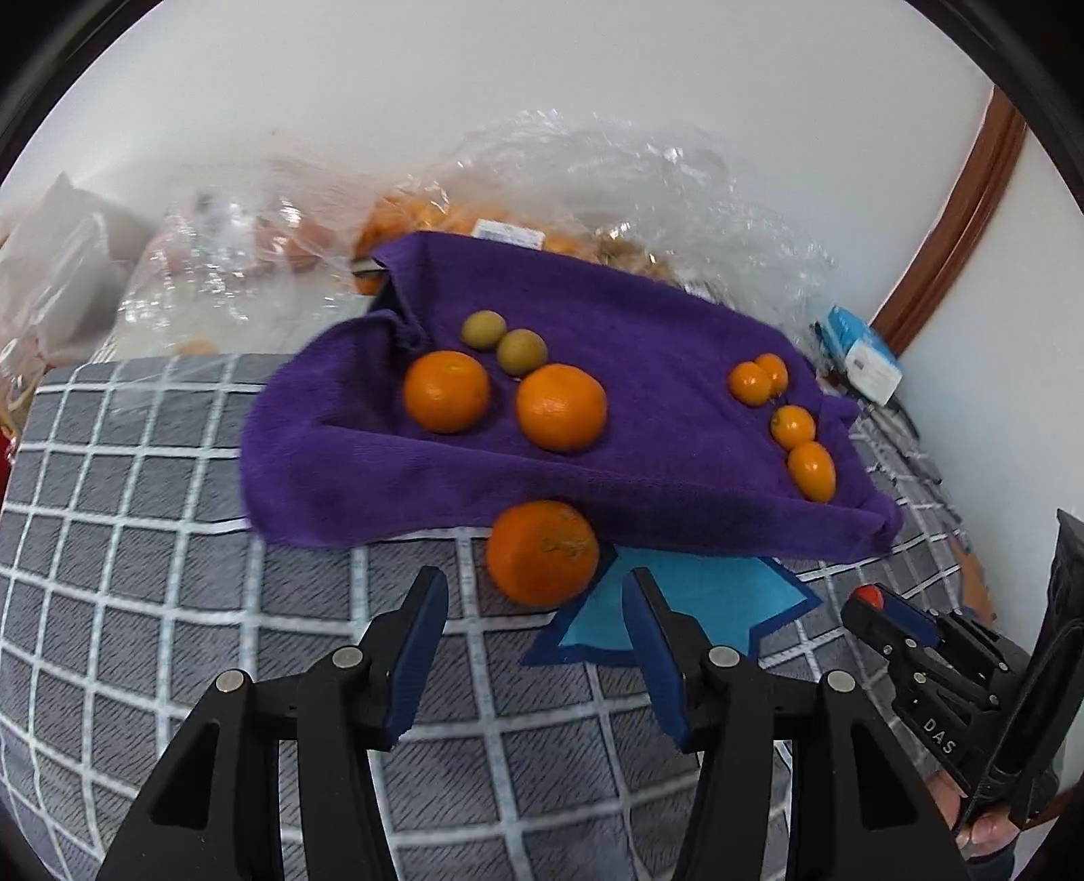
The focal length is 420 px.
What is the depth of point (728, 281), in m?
0.34
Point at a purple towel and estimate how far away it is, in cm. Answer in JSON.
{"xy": [686, 469], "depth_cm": 21.9}
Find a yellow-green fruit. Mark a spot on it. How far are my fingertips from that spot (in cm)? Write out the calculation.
Where the fingertips would meet: at (534, 577), depth ≈ 13.1 cm
Yellow-green fruit: at (521, 353), depth ≈ 21.4 cm
Ahead = object depth − fingertip depth = 21.4 − 13.1 = 8.3 cm
Right of the fingertips ≈ -0.7 cm
Down from the fingertips ≈ -9.6 cm
Straight-line distance = √(ahead² + right² + down²) = √(8.3² + (-0.7)² + (-9.6)²) = 12.7 cm
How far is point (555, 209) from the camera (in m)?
0.32
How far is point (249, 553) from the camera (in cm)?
13.3
